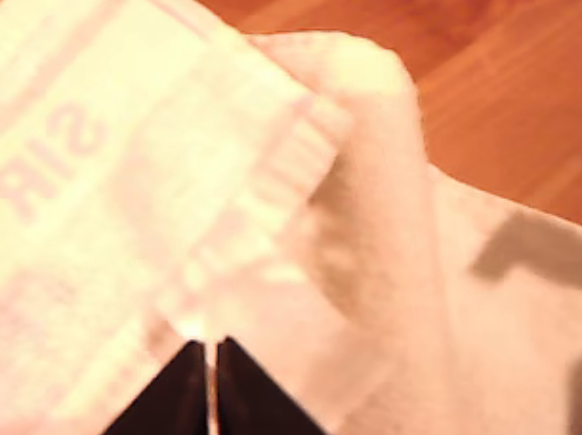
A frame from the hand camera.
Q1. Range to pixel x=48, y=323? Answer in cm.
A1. I'd say 20.2 cm.

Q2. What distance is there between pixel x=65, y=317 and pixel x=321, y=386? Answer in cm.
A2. The distance is about 6.5 cm.

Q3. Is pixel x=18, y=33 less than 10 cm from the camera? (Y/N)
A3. N.

